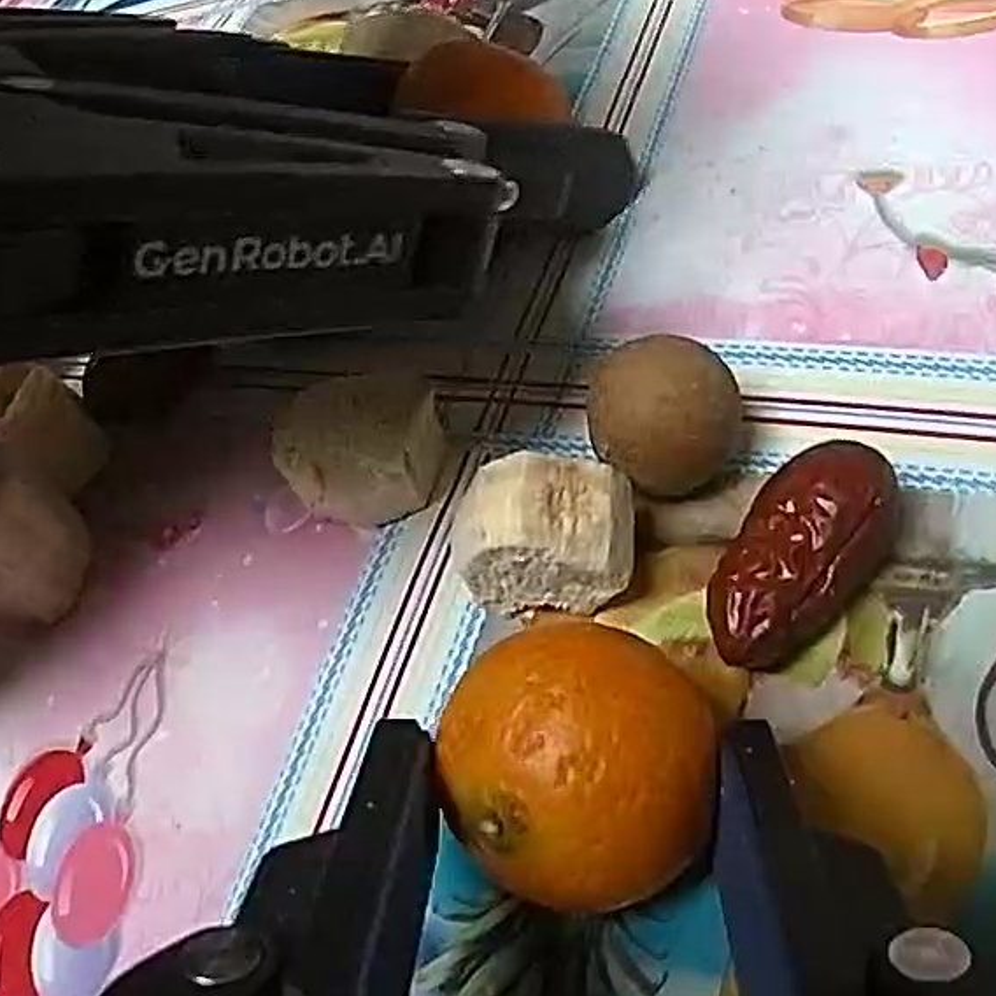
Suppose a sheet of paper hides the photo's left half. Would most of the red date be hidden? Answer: No.
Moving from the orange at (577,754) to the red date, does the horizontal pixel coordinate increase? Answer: Yes.
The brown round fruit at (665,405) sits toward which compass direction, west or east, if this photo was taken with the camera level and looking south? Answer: West.
